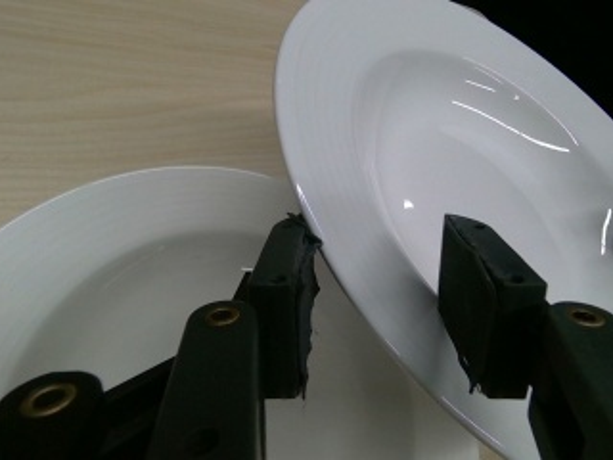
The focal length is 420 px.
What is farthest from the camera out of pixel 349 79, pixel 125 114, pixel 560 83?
pixel 125 114

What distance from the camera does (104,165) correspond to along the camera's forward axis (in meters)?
0.229

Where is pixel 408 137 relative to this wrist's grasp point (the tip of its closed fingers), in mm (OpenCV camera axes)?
(24, -48, 64)

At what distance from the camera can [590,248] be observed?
18.8cm

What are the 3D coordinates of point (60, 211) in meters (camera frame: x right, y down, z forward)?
(-0.091, -0.007, 0.163)

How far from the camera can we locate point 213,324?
0.071 m

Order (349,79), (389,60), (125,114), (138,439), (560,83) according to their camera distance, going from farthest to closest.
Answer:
(125,114) → (560,83) → (389,60) → (349,79) → (138,439)

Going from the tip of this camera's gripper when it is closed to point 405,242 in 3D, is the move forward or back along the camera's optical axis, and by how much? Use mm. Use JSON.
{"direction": "forward", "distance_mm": 38}

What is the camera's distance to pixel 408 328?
94 millimetres

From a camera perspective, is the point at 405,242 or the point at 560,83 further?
the point at 560,83

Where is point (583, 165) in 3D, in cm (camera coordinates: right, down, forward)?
(14.2, -3.3, 19.9)

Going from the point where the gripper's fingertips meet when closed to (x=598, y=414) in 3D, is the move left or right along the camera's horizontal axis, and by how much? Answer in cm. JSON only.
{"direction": "right", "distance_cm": 1.7}

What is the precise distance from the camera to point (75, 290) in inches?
6.24

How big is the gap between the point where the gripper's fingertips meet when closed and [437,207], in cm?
6.8

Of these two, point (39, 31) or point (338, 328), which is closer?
point (338, 328)

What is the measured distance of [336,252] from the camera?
9.6 centimetres

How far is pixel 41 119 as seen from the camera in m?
0.228

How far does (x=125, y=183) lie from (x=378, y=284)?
0.128 metres

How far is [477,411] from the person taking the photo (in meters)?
0.090

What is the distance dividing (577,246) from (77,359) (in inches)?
8.68

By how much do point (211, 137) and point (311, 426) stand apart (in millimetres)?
179

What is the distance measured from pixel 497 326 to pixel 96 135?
0.231 metres

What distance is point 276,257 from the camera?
0.086 m

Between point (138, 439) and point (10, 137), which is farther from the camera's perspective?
point (10, 137)

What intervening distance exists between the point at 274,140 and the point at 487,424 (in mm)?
234

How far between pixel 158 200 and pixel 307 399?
113mm

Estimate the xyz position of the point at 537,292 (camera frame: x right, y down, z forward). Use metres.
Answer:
(0.041, 0.011, 0.069)
